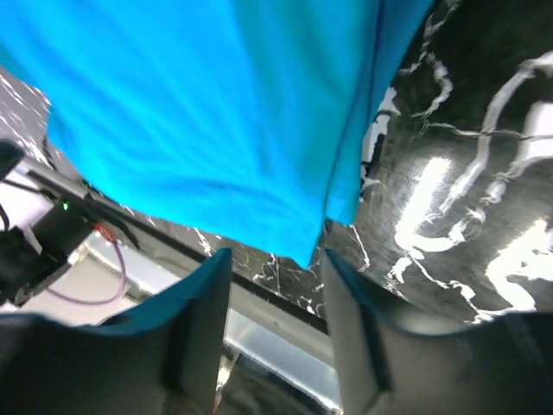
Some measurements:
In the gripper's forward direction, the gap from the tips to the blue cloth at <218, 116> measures 0.03 m.
